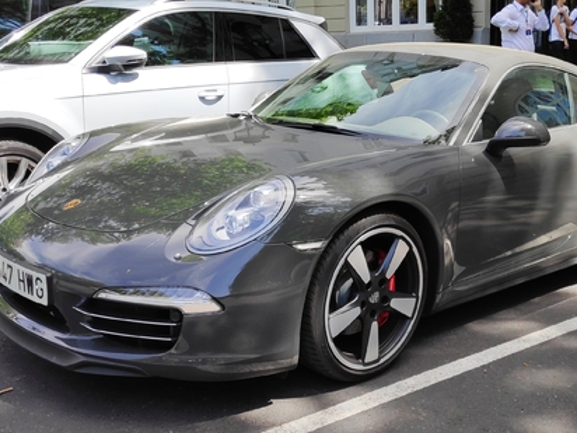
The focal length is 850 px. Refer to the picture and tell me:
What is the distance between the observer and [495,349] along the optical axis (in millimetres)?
4195

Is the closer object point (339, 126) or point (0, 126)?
point (339, 126)

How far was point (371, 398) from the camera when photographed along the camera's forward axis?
367 centimetres

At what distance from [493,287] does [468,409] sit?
1003 mm

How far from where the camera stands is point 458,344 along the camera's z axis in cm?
427

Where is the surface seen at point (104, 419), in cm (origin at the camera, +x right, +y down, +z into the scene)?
(-73, 81, 348)

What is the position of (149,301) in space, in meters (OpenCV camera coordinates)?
(-0.53, 0.32, 3.29)

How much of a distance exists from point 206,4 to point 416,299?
3798 millimetres

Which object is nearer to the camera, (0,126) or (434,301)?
(434,301)

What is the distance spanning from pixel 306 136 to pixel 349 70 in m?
0.77

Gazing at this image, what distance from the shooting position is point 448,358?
4095 millimetres

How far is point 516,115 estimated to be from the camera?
4.51 m

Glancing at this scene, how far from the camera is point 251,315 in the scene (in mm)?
3356

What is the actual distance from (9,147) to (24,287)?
2.50 m

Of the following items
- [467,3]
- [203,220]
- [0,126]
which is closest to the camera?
[203,220]

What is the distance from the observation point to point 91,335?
11.2 feet

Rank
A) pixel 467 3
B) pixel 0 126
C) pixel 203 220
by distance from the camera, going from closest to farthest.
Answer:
pixel 203 220
pixel 0 126
pixel 467 3

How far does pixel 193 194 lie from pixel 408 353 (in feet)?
4.37

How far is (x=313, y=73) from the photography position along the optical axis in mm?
5135

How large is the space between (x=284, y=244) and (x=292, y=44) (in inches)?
168

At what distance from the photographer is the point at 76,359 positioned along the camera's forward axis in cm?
341

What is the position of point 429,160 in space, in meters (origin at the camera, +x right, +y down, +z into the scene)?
(0.67, -0.27, 4.02)

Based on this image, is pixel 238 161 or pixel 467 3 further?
pixel 467 3
